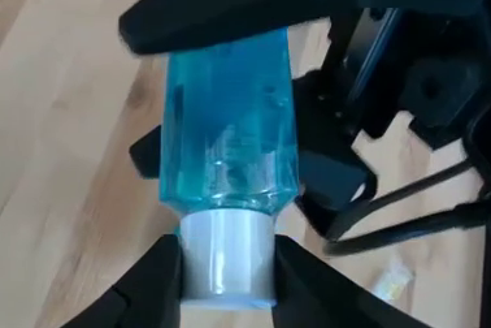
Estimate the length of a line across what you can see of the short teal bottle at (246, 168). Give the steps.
True size ≈ 3.2 cm
Edge pixels: (161, 168), (296, 168)
Size in pixels = 296 - 161 = 135 px
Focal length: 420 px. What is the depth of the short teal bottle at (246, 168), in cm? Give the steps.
Distance from the camera = focal length · true size / size in pixels = 420 · 3.2 / 135 = 10.0 cm
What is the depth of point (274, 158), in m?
0.10
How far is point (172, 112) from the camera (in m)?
0.11
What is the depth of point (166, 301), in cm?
7.1
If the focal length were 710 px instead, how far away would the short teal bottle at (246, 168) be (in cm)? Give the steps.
Distance from the camera = focal length · true size / size in pixels = 710 · 3.2 / 135 = 16.8 cm
